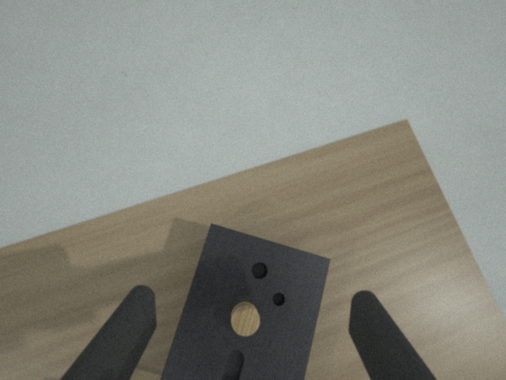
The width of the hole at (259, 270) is 1.0 centimetres.
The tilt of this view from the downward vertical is 13 deg.
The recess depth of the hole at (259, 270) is 1.7 centimetres.
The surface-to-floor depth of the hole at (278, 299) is 1.1 centimetres.
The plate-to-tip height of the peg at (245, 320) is 1.1 centimetres.
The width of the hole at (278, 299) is 0.8 centimetres.
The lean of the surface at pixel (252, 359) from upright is 90 deg.
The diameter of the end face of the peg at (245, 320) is 1.5 centimetres.
